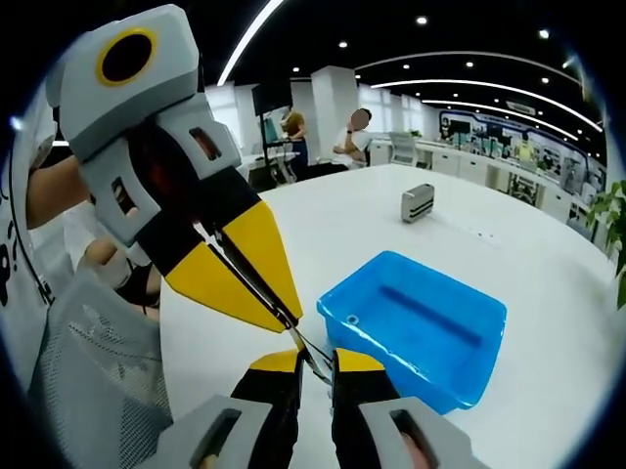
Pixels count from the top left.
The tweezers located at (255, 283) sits 7.9cm from the camera.
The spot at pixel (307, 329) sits 22.3cm from the camera.
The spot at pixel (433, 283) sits 20.2cm from the camera.
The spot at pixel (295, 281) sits 29.7cm from the camera.
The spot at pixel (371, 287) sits 24.0cm from the camera.
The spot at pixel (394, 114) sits 424.7cm from the camera.
